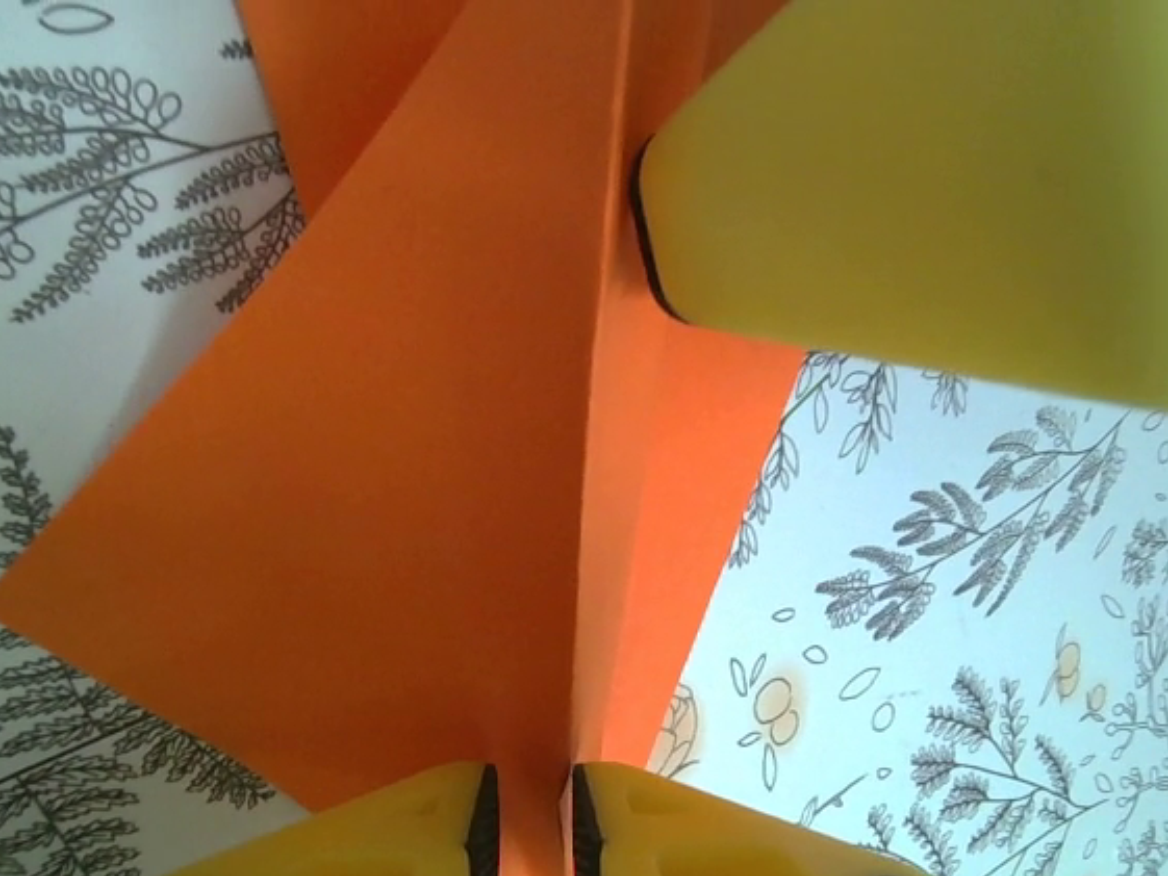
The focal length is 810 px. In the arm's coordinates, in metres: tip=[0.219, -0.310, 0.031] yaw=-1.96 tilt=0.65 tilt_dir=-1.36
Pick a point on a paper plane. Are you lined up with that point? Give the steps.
Paper plane: pixel (388, 479)
Where the gripper would land if it went straight down: (507, 775)
Offset right in the image ≈ -0.014 m
Offset up in the image ≈ 0.037 m
Image right, in the arm's axes = (cos(yaw), sin(yaw)) = (cos(-1.96), sin(-1.96)) = (-0.379, -0.925)
Image up, in the arm's axes = (-sin(yaw), cos(yaw)) = (0.925, -0.379)
Move = offset right × image right + offset up × image up = -0.014 × (-0.379, -0.925) + 0.037 × (0.925, -0.379) = (0.040, -0.001) m
Goal = tip + move = (0.219, -0.310) + (0.040, -0.001) = (0.259, -0.311) m
Length of the move = √(0.040² + (-0.001)²) = 0.040 m
Lined up (within 0.02 m)? 0.040 ≥ 0.02, so no
